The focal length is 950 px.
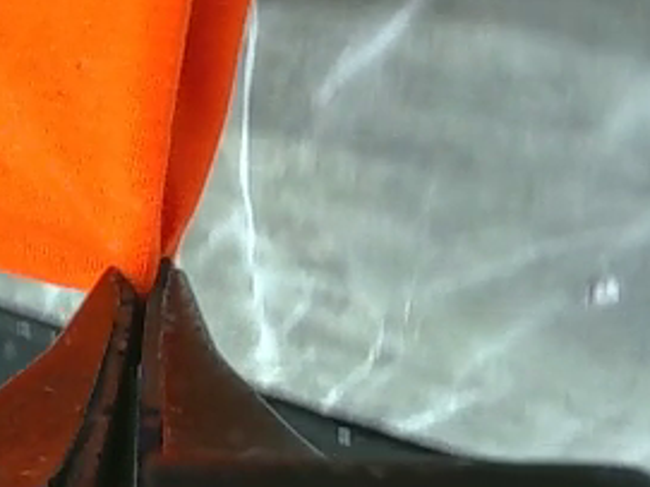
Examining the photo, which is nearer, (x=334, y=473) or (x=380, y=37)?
(x=334, y=473)

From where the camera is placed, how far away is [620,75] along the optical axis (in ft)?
0.67

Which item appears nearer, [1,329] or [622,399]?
[622,399]

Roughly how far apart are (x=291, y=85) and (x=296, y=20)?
17mm

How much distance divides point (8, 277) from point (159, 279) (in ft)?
0.53

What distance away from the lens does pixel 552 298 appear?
244 millimetres

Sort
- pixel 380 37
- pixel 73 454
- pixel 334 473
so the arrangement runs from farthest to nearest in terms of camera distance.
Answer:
pixel 380 37
pixel 73 454
pixel 334 473

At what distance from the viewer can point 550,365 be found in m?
0.26

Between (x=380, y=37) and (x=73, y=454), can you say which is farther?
(x=380, y=37)

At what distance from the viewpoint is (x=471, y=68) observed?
20.8 cm

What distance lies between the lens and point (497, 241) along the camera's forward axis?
0.773 feet

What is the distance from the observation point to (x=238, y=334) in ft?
0.90

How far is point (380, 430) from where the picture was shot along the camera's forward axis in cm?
28.8

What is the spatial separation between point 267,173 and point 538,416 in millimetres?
101

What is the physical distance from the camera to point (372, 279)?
9.91 inches

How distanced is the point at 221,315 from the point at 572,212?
0.10 metres

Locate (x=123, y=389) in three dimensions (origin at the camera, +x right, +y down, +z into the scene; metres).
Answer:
(-0.021, 0.015, 0.097)

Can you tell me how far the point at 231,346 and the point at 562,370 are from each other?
0.297ft

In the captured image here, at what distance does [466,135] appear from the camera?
0.22 meters

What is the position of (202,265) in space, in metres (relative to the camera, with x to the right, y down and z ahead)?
(-0.034, 0.006, 0.261)

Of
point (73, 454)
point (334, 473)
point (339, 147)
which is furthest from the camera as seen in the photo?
point (339, 147)

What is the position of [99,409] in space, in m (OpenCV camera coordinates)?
(-0.022, 0.016, 0.090)
